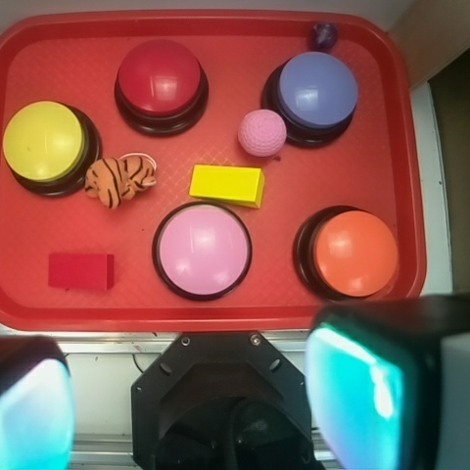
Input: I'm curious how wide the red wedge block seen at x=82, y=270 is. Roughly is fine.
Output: 31 mm
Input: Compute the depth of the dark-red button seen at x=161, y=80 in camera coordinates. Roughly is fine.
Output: 268 mm
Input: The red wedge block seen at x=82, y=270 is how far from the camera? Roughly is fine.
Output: 275 mm
